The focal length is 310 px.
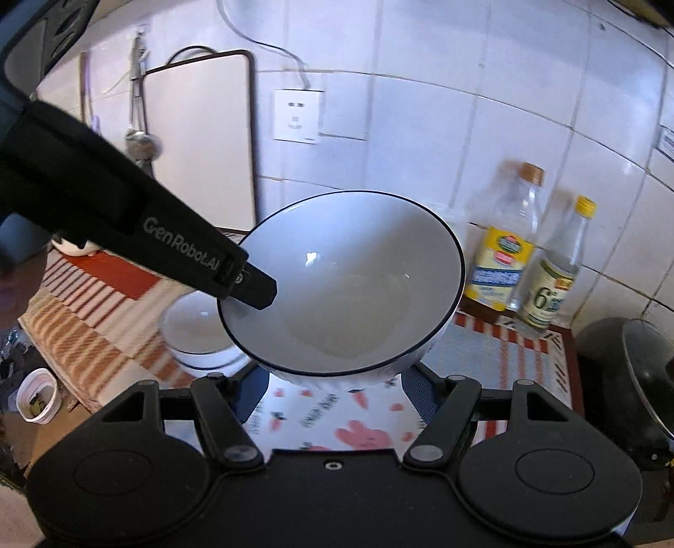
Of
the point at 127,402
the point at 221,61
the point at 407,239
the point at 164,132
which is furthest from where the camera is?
the point at 164,132

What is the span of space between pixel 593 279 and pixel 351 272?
19.93 inches

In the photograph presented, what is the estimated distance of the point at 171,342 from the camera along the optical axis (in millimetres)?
316

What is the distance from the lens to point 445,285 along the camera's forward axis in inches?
5.08

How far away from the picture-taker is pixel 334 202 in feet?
0.551

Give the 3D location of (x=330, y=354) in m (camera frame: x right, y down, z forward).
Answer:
(-0.001, 0.028, 0.140)

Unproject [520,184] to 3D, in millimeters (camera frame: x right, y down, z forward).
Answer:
(260, -150, 362)

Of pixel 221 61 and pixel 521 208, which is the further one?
pixel 221 61

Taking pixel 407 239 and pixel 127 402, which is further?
pixel 407 239

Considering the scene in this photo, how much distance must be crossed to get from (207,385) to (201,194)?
0.601m

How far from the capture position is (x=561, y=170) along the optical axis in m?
0.345

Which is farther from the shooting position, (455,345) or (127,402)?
(455,345)

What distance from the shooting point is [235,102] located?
17.96 inches

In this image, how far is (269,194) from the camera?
1.890 ft

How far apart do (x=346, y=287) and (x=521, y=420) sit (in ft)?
0.374

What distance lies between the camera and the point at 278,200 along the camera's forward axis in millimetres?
577

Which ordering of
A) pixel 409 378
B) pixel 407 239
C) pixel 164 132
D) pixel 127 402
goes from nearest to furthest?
pixel 127 402 < pixel 409 378 < pixel 407 239 < pixel 164 132

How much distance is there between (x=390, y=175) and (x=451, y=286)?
39.2 centimetres

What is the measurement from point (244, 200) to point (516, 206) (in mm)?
474

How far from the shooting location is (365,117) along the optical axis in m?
0.423

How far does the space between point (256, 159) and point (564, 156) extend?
52.1 cm

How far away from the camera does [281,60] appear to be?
40.3 cm

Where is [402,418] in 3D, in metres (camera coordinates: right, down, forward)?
(0.076, 0.138, 0.319)
